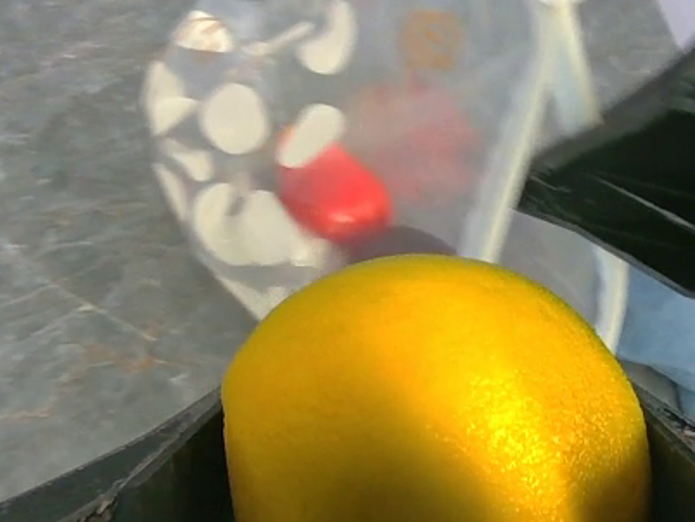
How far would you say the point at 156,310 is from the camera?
37.0 centimetres

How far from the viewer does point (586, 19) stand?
24.94 inches

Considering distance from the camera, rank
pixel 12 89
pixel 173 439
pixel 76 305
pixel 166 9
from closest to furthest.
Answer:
1. pixel 173 439
2. pixel 76 305
3. pixel 12 89
4. pixel 166 9

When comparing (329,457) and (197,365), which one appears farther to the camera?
(197,365)

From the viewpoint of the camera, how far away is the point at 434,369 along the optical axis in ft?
0.303

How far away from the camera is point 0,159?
364mm

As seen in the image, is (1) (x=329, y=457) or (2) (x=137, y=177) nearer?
(1) (x=329, y=457)

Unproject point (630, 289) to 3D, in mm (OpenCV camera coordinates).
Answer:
(223, 22, 508)

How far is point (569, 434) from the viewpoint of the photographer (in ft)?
0.298

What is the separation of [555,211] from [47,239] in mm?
257

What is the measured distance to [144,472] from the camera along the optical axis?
0.096 metres

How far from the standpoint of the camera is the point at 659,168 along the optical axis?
0.190 metres

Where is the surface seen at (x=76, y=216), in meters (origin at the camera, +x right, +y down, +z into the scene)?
(-0.137, -0.022, 0.369)

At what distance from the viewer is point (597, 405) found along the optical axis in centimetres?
9.5

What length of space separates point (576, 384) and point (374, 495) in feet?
0.109

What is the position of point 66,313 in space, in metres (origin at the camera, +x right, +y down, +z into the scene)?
(-0.137, 0.027, 0.351)

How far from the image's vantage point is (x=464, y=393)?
9.1 centimetres

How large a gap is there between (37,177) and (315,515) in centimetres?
32.3

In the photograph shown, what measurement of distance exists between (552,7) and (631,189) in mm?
58

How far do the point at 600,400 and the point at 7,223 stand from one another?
1.083 ft

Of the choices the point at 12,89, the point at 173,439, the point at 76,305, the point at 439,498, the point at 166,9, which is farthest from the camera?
the point at 166,9

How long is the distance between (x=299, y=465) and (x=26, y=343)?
284 mm
